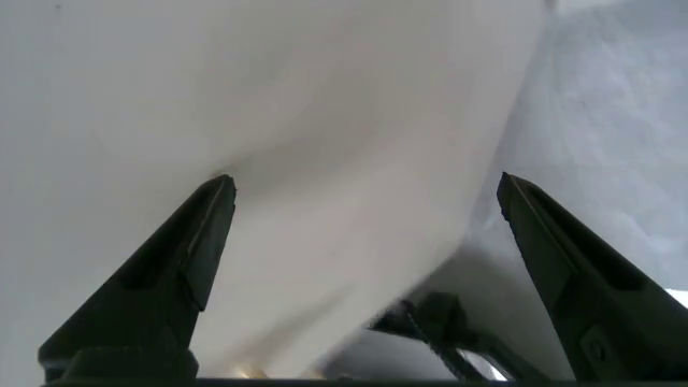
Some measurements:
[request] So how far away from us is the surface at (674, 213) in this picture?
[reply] 53.8 cm
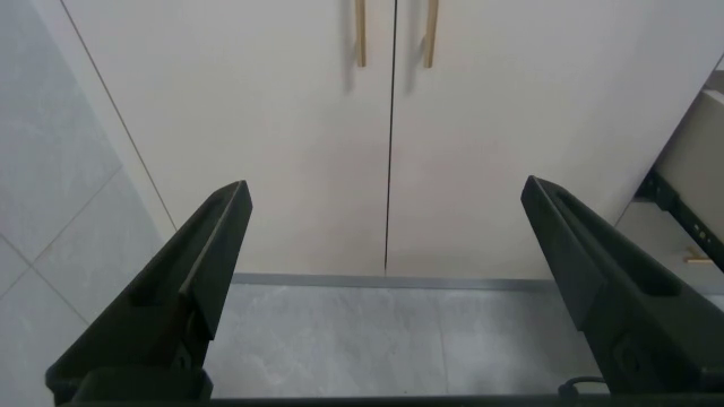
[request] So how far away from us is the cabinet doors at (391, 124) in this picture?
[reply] 51.7 cm
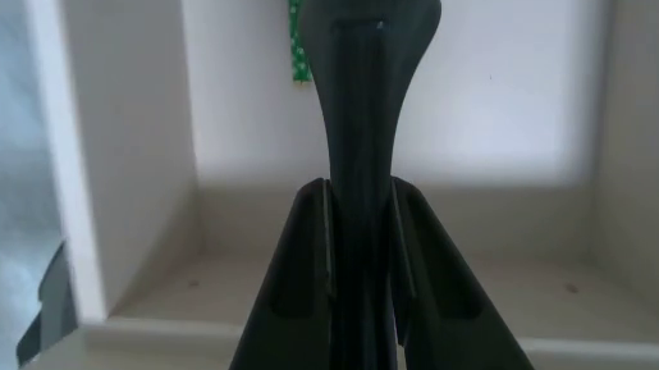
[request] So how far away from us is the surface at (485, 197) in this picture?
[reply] 35.1 cm
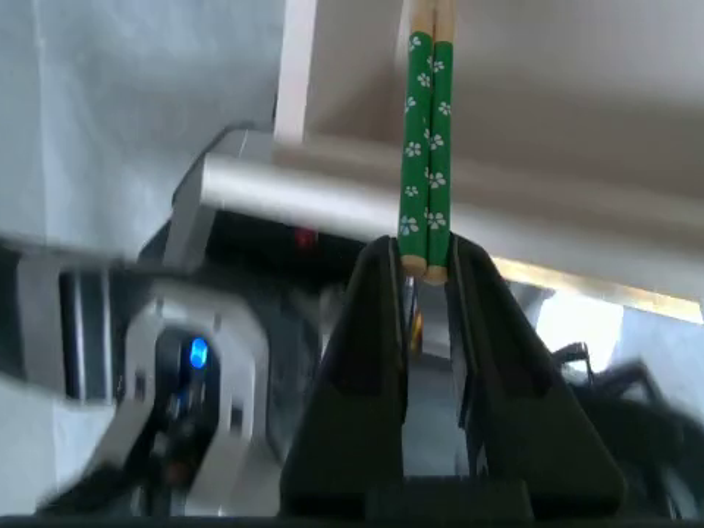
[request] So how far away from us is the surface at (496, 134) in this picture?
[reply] 37.3 cm
